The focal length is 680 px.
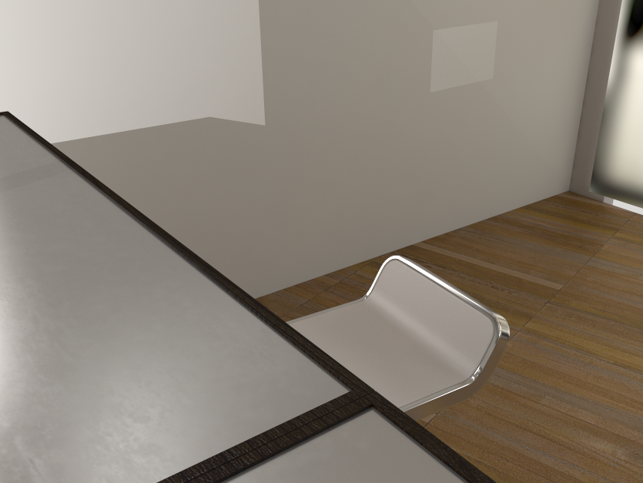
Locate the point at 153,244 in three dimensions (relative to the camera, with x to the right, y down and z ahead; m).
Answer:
(-0.26, 0.00, 1.05)

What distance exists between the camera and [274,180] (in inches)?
119

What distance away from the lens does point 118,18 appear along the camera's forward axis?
238 centimetres

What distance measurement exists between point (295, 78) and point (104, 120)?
0.84m

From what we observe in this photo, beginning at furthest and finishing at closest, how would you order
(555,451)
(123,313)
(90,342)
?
(555,451), (123,313), (90,342)

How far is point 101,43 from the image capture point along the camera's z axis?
7.78ft

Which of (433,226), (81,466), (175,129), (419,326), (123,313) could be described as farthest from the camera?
(433,226)

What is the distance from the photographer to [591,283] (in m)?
3.30

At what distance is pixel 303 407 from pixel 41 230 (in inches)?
24.3

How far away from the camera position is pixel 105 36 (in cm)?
237

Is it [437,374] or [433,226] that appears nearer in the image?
[437,374]

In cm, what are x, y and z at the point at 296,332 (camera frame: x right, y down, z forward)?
(-3, 11, 81)

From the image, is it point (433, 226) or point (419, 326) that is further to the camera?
point (433, 226)

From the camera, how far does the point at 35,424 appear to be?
2.20 feet

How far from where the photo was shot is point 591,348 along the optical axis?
2793mm

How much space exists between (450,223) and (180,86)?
183 centimetres

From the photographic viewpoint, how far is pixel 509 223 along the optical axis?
3.98 meters

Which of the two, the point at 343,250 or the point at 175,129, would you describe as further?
the point at 343,250

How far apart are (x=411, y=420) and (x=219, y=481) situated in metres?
0.19

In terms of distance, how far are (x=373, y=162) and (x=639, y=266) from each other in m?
1.47

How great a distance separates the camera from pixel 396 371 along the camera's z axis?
140 cm

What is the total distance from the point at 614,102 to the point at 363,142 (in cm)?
176

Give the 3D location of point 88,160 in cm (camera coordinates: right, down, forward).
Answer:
(-84, -29, 249)
